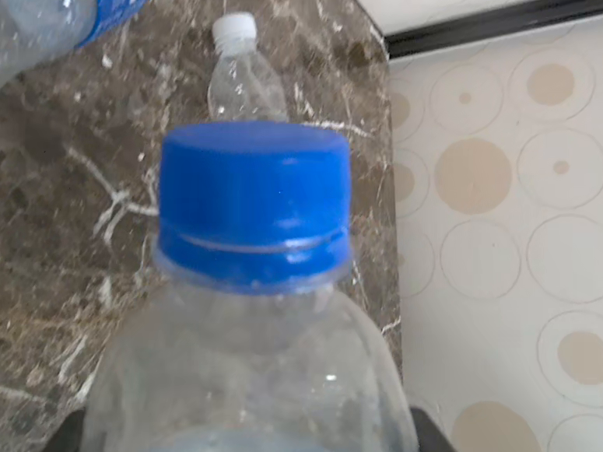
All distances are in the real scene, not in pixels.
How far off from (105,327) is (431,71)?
68.7 cm

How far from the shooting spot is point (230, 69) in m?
0.363

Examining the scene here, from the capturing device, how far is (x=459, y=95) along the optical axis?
80.5 cm

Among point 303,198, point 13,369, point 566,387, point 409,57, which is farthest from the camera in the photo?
point 409,57

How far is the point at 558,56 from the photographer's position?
2.457ft

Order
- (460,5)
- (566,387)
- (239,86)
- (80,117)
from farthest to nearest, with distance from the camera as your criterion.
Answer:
(460,5) > (566,387) > (239,86) > (80,117)

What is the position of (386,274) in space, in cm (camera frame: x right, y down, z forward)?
(10.2, 5.2, 69.6)

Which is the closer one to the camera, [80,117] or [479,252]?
[80,117]

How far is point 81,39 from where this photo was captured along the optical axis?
211 mm

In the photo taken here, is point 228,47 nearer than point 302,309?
No

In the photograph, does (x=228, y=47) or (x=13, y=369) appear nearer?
(x=13, y=369)

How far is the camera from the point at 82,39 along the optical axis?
0.693 ft

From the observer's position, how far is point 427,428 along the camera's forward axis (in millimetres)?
95

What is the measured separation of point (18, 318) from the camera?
0.234 metres

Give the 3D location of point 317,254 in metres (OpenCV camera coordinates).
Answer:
(0.002, 0.003, 0.077)

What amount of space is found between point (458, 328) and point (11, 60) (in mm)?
703

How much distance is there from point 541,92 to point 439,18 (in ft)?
0.579

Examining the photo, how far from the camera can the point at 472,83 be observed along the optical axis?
798 mm

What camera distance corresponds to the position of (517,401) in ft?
2.422

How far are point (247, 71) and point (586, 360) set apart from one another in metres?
0.572

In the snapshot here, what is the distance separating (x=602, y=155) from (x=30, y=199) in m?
0.706

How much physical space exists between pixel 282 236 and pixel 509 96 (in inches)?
30.77

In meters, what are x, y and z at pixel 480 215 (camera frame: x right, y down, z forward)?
(0.246, -0.020, 0.777)
